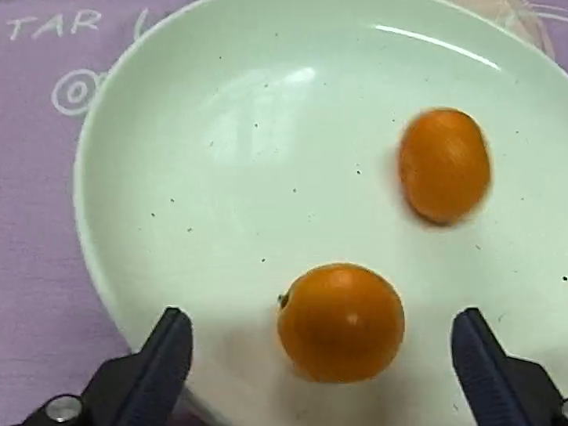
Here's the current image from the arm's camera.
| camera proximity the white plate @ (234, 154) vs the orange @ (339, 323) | The orange |
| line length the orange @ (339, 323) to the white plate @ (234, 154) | 10.1 centimetres |
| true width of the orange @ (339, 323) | 3.8 centimetres |
